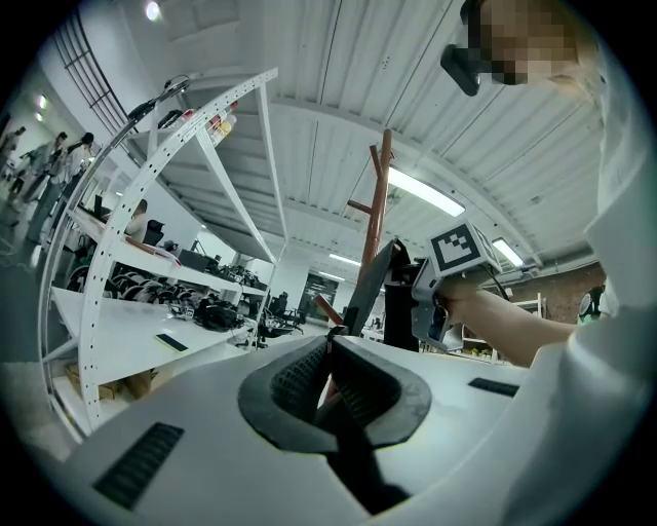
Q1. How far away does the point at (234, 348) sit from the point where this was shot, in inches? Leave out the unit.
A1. 65.8

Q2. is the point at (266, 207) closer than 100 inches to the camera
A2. Yep

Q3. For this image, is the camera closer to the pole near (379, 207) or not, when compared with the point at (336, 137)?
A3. Yep

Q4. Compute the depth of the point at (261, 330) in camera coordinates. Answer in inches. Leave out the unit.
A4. 90.2

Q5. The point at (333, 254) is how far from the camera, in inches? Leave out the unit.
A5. 178.2

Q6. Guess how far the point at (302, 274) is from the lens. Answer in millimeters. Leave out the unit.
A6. 5332

